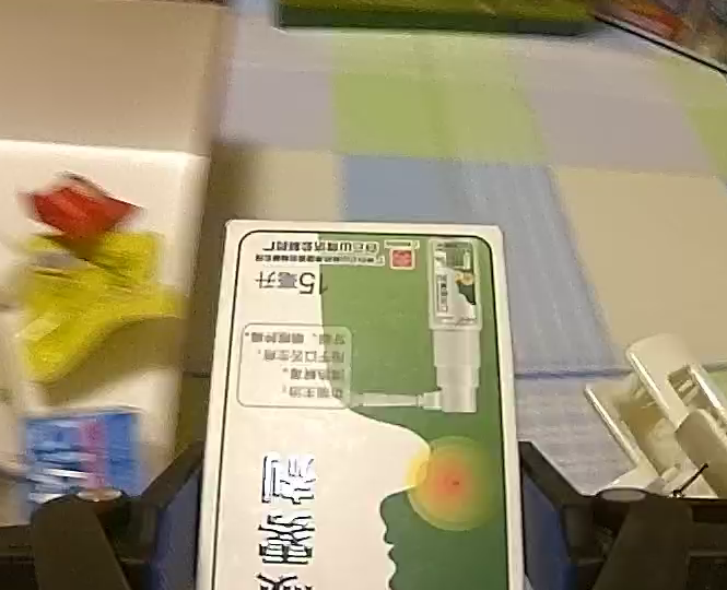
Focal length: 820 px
* **farther item, the spot at pixel 346,189 vs the spot at pixel 471,445:** spot at pixel 346,189
* **far object the spot at pixel 469,243 vs the spot at pixel 513,479:** spot at pixel 469,243
* **the spot at pixel 93,34–the spot at pixel 513,479 distance (millimeters):** 366
